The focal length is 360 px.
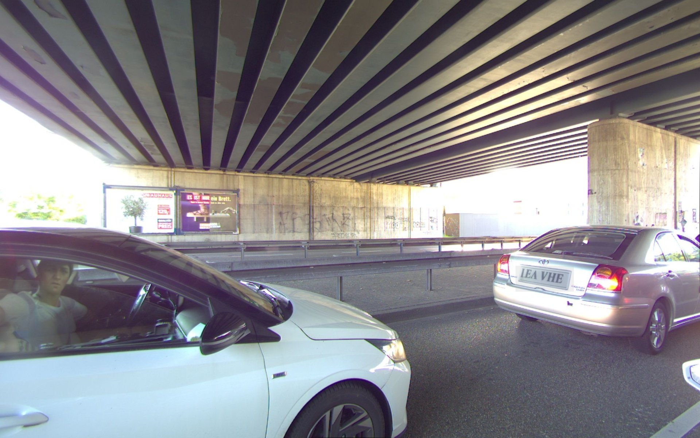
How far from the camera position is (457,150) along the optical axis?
2053 cm

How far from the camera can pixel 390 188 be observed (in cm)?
3146

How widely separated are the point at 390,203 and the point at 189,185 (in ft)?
53.2

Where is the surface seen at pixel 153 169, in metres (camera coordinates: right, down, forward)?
(-12.34, -3.07, 22.24)

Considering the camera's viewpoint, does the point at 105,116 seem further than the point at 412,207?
No

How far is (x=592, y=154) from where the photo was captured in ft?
40.9

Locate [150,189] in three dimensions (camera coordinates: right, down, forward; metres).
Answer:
(-12.48, -1.90, 22.11)

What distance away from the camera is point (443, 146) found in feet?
71.1

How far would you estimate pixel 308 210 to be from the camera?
2754 centimetres

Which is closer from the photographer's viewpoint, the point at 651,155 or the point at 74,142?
the point at 651,155

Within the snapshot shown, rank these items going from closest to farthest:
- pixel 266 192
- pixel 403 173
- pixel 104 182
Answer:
pixel 104 182, pixel 266 192, pixel 403 173

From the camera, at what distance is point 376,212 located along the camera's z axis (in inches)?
1211

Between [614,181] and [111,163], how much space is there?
24.9 metres

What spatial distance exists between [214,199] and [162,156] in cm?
412

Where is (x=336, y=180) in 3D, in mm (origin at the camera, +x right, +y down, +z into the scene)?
(-1285, -3166, 28683)

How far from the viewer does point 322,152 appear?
22.5 meters

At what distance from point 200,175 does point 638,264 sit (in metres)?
23.8

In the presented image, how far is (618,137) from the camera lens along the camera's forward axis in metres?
12.1

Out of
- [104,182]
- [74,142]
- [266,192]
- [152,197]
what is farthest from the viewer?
[266,192]

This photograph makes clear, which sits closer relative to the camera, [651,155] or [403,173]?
[651,155]

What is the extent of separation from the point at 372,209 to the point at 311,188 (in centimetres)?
581

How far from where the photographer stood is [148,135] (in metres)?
16.0

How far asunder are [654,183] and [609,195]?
2.86 meters
